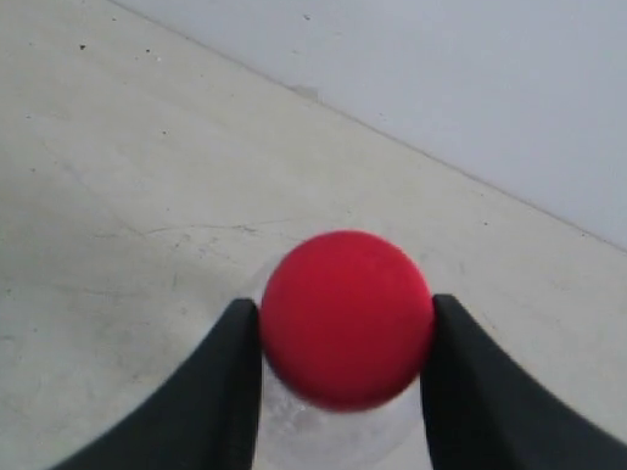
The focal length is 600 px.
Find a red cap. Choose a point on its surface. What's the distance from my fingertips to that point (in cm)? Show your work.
Where the fingertips would meet: pixel (340, 340), depth ≈ 12.0 cm
Red cap: pixel (346, 308), depth ≈ 10.4 cm
Ahead = object depth - fingertip depth = 10.4 - 12.0 = -1.6 cm
Right of the fingertips ≈ 0.1 cm
Down from the fingertips ≈ -1.0 cm
Distance = √(ahead² + right² + down²) = √((-1.6)² + 0.1² + (-1.0)²) = 1.9 cm
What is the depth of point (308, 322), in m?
0.10
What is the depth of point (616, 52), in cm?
31.9
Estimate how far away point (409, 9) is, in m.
0.35
